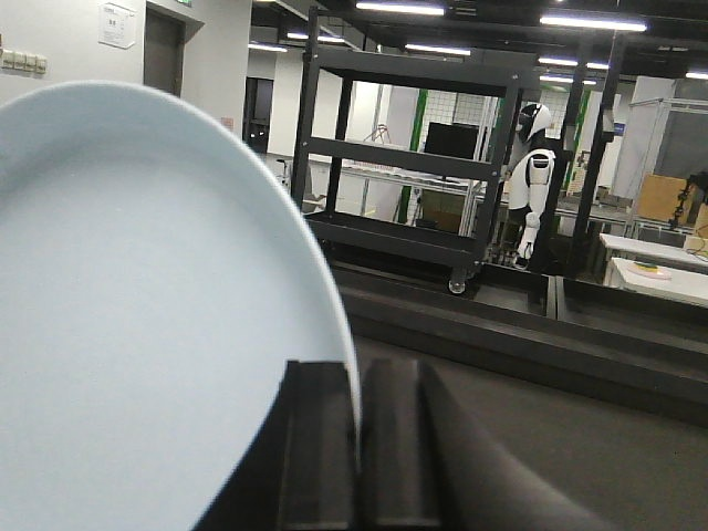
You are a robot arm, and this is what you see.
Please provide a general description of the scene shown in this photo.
The photo shows an indoor workshop or laboratory with white walls and bright tube lights mounted overhead. A dark metal rack on casters stands in the background, with a black and white humanoid robot beside it and white tables to the right. A large, smooth, pale object with a curved edge fills much of the left foreground, in front of blurred dark shapes at the bottom.
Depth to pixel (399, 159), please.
about 74.2 inches
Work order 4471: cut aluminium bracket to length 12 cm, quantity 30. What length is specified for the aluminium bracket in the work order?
12 cm
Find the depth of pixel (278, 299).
about 5.9 inches
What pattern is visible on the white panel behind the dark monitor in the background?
The panel has a grid pattern.
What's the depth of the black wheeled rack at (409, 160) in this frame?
about 74.1 inches
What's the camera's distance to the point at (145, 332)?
about 6.4 inches
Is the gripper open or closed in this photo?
The gripper appears to be closed or nearly closed, with the dark shapes at the bottom close together.
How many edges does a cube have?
Twelve edges
